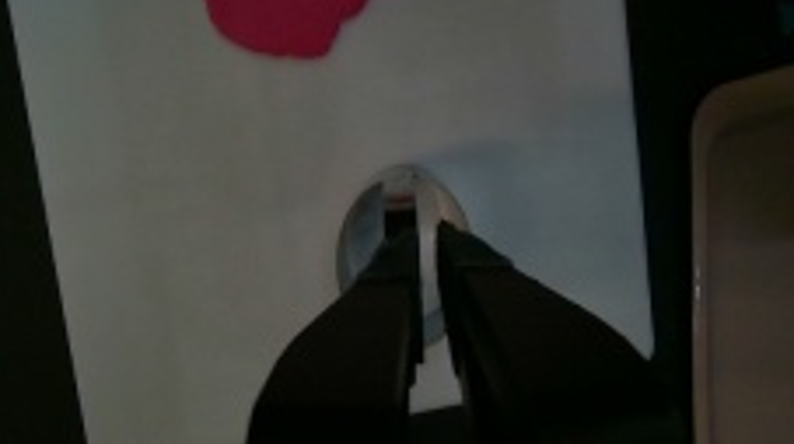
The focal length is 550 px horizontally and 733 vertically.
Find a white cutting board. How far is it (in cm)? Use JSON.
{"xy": [197, 187], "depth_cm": 25.2}
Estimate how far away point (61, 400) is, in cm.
26.1
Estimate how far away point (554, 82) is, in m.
0.246
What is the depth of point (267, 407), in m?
0.074
